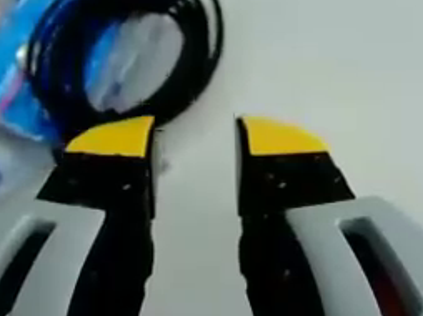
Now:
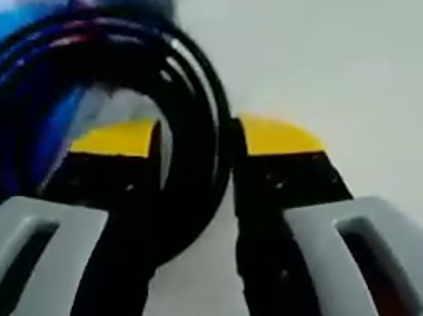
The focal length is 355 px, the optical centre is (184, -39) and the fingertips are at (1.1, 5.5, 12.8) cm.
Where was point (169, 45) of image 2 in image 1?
out of view
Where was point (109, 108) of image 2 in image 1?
[138, 29]
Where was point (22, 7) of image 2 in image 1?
out of view
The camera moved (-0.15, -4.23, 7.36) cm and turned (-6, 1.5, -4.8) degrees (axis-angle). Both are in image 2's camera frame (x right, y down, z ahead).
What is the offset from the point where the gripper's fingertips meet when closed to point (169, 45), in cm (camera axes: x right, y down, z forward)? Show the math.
Same point in image 1: out of view, so can't triangulate
Estimated depth ~ 13.4 cm
Right of the camera = (x - centre x) * depth / focal length = (169 - 184) * 13.4 / 355 = -0.6 cm
Down from the camera = (y - centre y) * depth / focal length = (45 - (-39)) * 13.4 / 355 = 3.2 cm
Offset = (right, down, depth) - fingertips = (-0.6, 3.2, 13.4) - (1.1, 5.5, 12.8) = (-1.7, -2.3, 0.6) cm
Between the fingers? no
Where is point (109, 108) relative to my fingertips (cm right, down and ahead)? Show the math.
Same point in image 1: (138, 29)
Lens distortion: too large to triangulate
Estimated depth ~ 13.4 cm
Right of the camera ~ -3.1 cm
Down from the camera ~ 6.1 cm
Offset = (right, down, depth) - fingertips = (-3.1, 6.1, 13.4) - (1.1, 5.5, 12.8) = (-4.2, 0.6, 0.6) cm
Between the fingers? maybe
